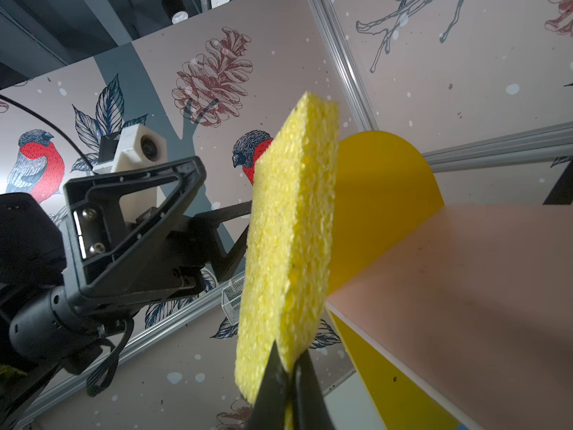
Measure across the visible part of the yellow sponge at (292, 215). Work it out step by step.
True size ~ 8.7 cm
Edges: (278, 352), (305, 93)
Apparent size = sqrt((305 - 278)**2 + (352 - 93)**2) = 260 px
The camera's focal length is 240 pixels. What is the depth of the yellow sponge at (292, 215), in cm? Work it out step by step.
Distance = focal length * true size / apparent size = 240 * 8.7 / 260 = 8.0 cm
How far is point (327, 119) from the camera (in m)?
0.093
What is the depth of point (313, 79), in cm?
64.8
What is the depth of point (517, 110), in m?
0.384
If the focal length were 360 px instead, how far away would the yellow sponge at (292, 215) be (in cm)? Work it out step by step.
Distance = focal length * true size / apparent size = 360 * 8.7 / 260 = 12.0 cm
